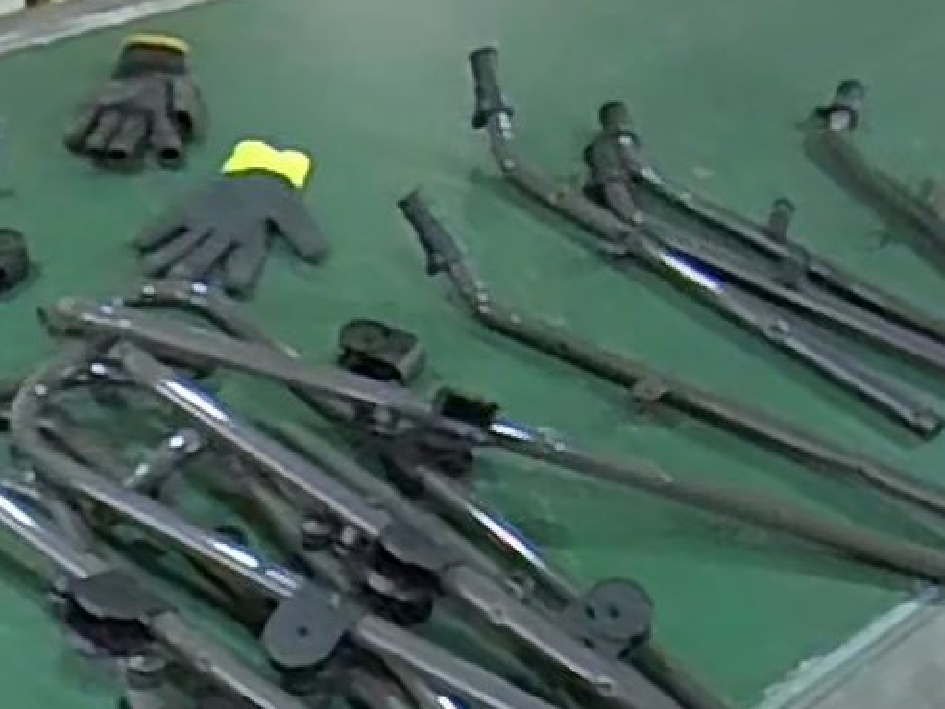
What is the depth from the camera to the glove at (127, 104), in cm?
133.1
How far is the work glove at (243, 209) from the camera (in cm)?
119.0
